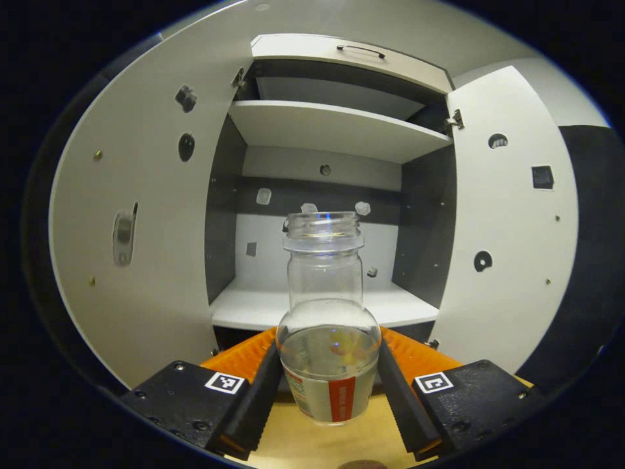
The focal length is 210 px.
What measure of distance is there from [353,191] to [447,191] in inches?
11.01

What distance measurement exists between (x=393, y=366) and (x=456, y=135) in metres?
0.490

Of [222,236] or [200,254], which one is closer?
[200,254]

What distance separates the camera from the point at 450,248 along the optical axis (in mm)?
362

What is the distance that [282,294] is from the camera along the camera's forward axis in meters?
0.483

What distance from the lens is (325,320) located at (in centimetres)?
10.0

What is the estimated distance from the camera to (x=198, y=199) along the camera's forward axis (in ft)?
0.919

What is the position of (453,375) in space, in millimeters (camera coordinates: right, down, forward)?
(60, 71, 55)

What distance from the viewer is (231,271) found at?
1.704 ft

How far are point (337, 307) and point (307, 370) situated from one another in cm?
4.8

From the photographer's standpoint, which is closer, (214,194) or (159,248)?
(159,248)

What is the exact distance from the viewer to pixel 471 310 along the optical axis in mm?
263

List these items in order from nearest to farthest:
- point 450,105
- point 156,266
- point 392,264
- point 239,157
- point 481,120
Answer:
point 156,266
point 481,120
point 450,105
point 239,157
point 392,264

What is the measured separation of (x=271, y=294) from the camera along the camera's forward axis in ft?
1.573

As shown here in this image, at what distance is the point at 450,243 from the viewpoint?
366mm

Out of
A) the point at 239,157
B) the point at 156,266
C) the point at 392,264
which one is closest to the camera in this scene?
the point at 156,266

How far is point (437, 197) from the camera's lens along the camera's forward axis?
428mm

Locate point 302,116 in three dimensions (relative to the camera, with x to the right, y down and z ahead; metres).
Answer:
(-0.027, -0.279, 0.370)

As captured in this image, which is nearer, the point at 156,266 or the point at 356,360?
the point at 356,360

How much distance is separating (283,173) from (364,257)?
37.0 cm

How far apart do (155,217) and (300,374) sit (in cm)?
20.9

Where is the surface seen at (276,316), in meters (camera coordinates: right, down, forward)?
(-0.069, 0.170, 0.350)

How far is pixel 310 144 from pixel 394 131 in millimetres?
240
